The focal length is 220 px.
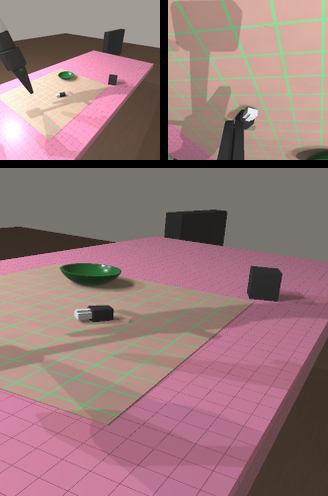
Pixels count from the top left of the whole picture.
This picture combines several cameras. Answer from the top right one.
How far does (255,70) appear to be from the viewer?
18.8 centimetres

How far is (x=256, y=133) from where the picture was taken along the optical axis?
12.11 inches

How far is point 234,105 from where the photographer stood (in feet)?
0.808

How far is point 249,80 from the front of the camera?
0.201 meters

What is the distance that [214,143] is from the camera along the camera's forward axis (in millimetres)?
368

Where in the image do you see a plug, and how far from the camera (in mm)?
(247, 117), 240 mm
